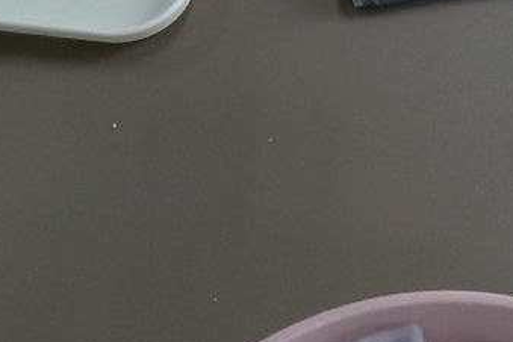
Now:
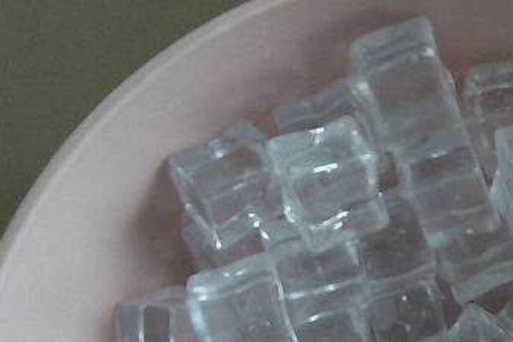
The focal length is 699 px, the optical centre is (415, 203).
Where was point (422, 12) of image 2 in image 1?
[414, 321]
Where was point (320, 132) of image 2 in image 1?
out of view
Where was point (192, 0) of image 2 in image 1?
[213, 242]
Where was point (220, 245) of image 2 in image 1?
out of view
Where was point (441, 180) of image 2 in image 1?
out of view
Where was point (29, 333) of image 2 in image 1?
out of view
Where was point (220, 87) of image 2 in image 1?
out of view
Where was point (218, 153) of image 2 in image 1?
out of view
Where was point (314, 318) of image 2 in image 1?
out of view
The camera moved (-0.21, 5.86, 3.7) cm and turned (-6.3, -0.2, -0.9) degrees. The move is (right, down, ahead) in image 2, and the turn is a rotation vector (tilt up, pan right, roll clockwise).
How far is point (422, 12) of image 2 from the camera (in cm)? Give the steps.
In image 1: (414, 321)
Lens distortion: small
With the camera's turn undone = (414, 321) rotated by (6.3, 0.2, 0.9) degrees = (415, 243)
Disparity in y = 243 - 12 = 231 px
Pixels from centre = 243 - 203 = 40 px
Depth = (focal length * move down - pixels from centre * move ahead) / disparity = (699 * 5.86 - 40 * 3.7) / 231 = (4096.14 - 148) / 231 = 3948.14 / 231 = 17.1 cm
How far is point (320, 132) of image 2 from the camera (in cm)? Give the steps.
In image 1: out of view, so can't triangulate
Depth by eye ~ 17.2 cm
